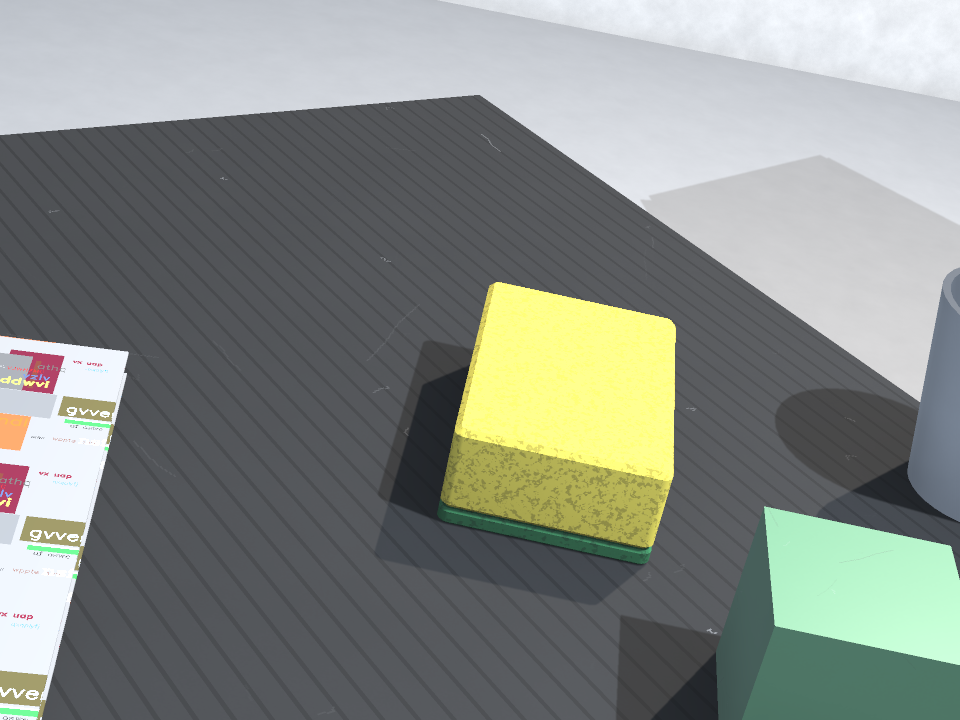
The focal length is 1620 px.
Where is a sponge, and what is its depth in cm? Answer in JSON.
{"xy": [565, 425], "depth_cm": 54.3}
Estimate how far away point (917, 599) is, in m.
0.459
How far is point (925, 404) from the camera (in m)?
0.608
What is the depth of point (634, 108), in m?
3.042
